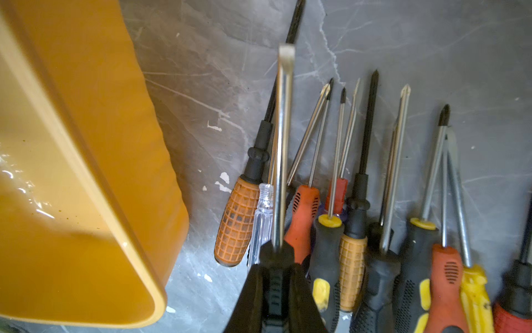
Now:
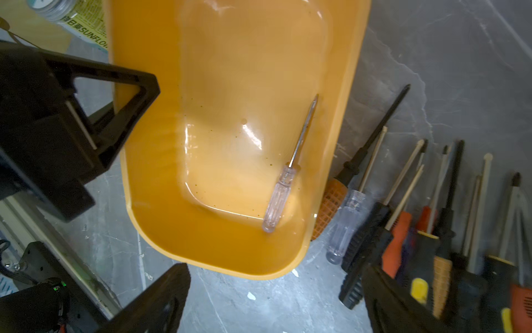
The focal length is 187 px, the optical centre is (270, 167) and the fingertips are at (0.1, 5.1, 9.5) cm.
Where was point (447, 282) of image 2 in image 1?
[361, 265]
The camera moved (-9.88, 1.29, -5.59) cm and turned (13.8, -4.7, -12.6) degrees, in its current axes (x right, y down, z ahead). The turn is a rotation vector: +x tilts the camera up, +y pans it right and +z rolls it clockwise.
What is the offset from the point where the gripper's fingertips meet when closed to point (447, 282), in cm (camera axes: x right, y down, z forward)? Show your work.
In image 1: (361, 265)
Lens distortion: small
Without the rotation = (361, 265) rotated by (-13.8, 4.7, 12.6) degrees = (366, 365)
Shift in y = 365 - 282 = 83 px
Pixels from centre = 365 - 167 = 198 px
Depth = (focal length × move down - pixels from centre × move ahead) / shift = (187 × 1.29 - 198 × (-5.59)) / 83 = (241.23 - (-1106.82)) / 83 = 1348.05 / 83 = 16.2 cm
Right of the camera ≈ 15.4 cm
Down from the camera ≈ 9.3 cm
Offset = (right, down, depth) - fingertips = (15.4, 9.3, 16.2) - (0.1, 5.1, 9.5) = (15.3, 4.2, 6.7) cm
Between the fingers? no
